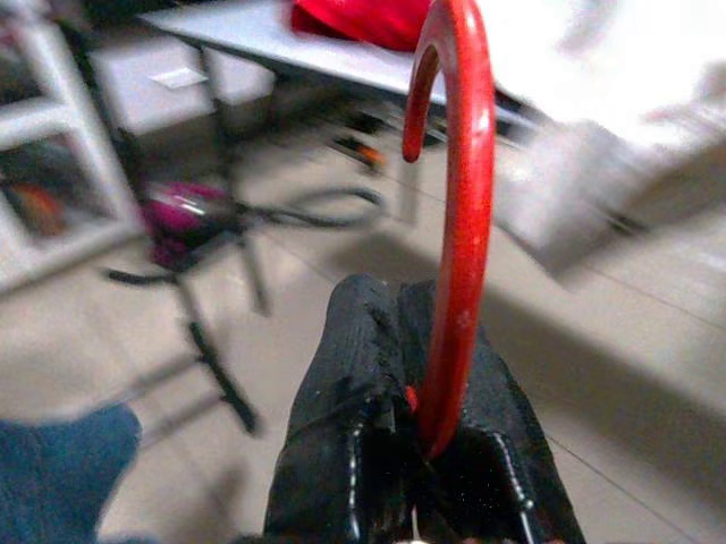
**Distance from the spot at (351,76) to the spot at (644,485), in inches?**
33.1

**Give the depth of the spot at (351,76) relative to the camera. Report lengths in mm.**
480

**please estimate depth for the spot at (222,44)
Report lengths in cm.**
63.0

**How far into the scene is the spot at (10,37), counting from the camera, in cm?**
102.9

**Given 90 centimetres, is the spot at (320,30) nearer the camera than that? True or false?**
true

